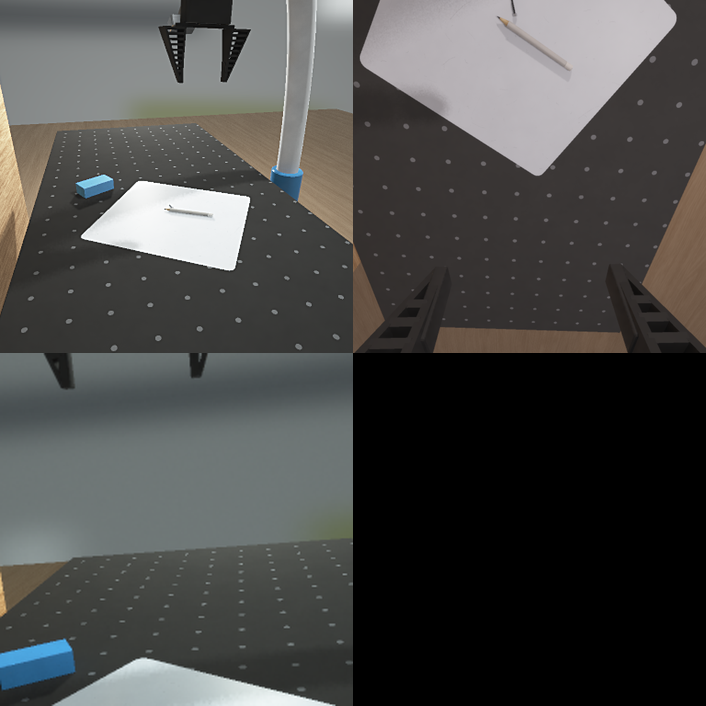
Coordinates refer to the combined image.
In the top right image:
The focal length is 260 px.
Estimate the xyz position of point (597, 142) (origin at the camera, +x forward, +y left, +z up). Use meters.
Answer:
(0.419, -0.110, 0.055)

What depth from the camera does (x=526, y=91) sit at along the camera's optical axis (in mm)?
376

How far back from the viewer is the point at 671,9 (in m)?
0.32

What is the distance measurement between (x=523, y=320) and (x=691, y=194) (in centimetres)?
131.3

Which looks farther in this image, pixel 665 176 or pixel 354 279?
pixel 354 279

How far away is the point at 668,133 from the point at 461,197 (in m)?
0.37

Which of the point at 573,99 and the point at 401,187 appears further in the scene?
the point at 401,187

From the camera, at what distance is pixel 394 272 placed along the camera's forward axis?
583mm

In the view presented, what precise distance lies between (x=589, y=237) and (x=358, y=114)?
1.521 ft

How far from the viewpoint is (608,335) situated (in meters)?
2.33

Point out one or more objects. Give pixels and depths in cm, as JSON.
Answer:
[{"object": "bolt", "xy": [514, 9], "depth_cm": 32.1}, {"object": "pen", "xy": [536, 44], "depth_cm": 33.7}]

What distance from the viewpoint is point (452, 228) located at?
51.5cm

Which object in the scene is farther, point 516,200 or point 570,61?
point 516,200

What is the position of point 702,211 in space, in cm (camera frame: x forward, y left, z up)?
(158.6, -106.6, -21.6)

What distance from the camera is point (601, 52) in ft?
1.15

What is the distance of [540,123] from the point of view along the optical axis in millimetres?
401

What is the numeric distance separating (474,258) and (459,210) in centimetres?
13.5

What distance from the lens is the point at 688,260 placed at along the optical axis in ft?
5.96
